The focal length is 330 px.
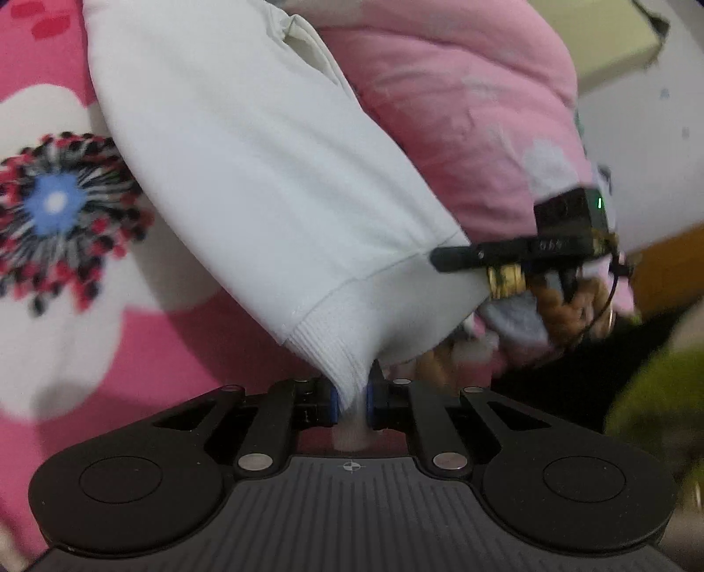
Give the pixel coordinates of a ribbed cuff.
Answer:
(335, 352)

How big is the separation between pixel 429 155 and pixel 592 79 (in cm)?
164.8

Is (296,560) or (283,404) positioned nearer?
(296,560)

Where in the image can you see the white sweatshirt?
[247, 176]

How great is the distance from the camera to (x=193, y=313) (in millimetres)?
165

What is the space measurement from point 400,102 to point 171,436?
41.7 cm

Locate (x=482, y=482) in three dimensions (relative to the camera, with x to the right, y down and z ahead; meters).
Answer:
(0.024, 0.037, 0.051)

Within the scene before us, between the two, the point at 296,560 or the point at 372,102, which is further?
the point at 372,102

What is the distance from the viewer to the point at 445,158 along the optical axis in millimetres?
378

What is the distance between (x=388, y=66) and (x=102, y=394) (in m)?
0.436

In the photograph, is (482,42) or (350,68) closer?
(482,42)

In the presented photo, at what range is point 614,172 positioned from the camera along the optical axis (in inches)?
55.20

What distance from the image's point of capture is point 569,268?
0.756 ft

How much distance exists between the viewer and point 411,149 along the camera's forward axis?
0.398 m

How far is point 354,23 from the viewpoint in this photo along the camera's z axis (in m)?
0.315

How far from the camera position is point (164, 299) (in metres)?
0.155

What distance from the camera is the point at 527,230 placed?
38.0cm

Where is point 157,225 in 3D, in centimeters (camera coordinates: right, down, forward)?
(-11.4, -3.6, 16.2)
